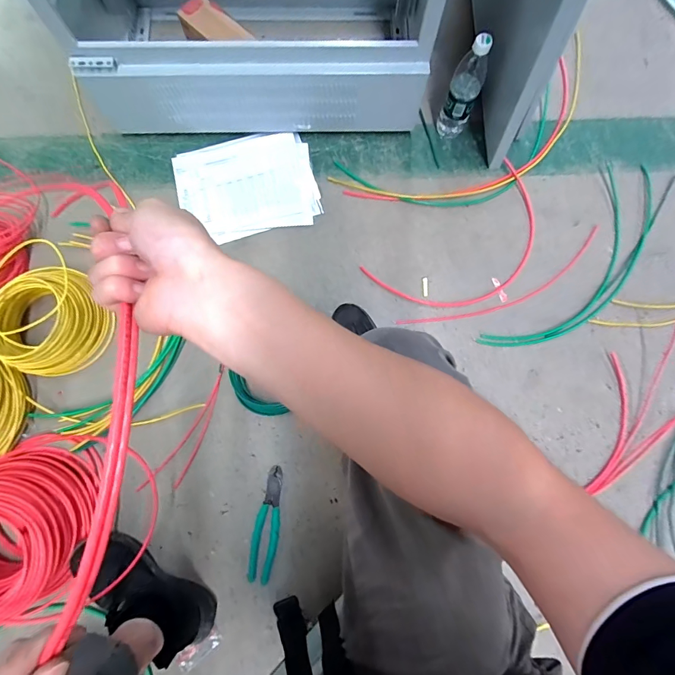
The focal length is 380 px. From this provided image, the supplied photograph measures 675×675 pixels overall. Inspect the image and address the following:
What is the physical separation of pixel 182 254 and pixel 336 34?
1.096 meters

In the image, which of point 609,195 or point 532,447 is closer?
point 532,447

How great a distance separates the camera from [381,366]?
233 millimetres

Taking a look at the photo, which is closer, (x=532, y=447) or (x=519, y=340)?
(x=532, y=447)

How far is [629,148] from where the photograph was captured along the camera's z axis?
0.916 m

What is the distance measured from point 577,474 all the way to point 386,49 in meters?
0.911

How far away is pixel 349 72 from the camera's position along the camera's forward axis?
77.3 cm

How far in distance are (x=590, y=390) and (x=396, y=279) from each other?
46.9cm

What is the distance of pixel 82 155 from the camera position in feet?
2.926

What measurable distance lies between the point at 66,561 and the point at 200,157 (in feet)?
2.823

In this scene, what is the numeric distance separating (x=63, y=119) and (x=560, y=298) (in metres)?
1.225

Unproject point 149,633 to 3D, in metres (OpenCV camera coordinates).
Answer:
(-0.279, 0.440, 0.566)

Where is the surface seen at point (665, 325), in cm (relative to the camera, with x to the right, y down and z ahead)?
(67.6, -2.5, 78.4)

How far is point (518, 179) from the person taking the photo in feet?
2.873

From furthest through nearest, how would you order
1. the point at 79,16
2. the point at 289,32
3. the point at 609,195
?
the point at 289,32
the point at 609,195
the point at 79,16

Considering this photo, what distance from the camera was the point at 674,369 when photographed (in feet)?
2.588

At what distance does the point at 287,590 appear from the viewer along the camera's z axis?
71.6cm

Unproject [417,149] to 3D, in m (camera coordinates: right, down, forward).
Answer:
(0.190, -0.448, 0.907)

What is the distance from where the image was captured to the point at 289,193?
88.6cm

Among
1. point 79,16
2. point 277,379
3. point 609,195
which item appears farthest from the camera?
point 609,195

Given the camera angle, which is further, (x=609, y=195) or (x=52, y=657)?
(x=609, y=195)

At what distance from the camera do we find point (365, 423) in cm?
23.0

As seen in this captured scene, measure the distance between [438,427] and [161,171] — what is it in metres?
0.928
